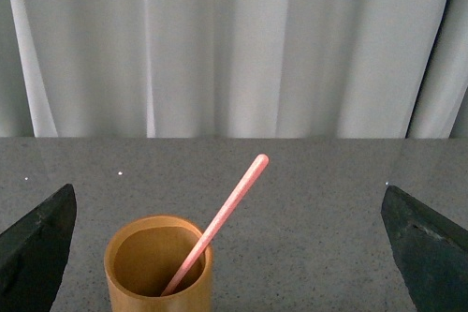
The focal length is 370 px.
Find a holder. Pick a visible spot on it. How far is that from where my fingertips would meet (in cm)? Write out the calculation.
Where the fingertips would meet: at (220, 195), depth ≈ 10.0 cm
Holder: at (158, 279), depth ≈ 33.2 cm
Forward = object depth - fingertip depth = 33.2 - 10.0 = 23.2 cm
Right of the fingertips ≈ -3.7 cm
Down from the fingertips ≈ 12.7 cm
Distance = √(forward² + right² + down²) = √(23.2² + (-3.7)² + 12.7²) = 26.7 cm
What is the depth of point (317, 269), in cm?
42.7
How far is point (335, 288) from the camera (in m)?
0.406
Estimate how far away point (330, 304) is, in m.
0.389
